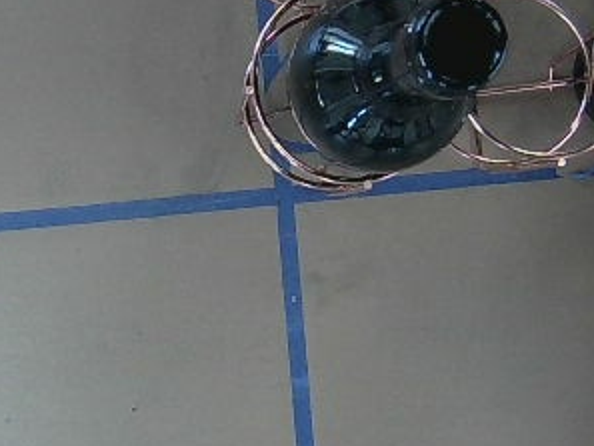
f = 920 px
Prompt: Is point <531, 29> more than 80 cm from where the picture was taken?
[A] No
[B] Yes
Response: A

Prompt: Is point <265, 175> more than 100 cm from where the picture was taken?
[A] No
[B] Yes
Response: A

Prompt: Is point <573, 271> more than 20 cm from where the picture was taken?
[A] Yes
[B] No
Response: A

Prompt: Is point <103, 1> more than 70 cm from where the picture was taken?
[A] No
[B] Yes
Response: A

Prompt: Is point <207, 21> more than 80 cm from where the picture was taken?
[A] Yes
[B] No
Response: B

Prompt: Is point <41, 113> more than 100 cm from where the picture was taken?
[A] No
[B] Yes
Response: A

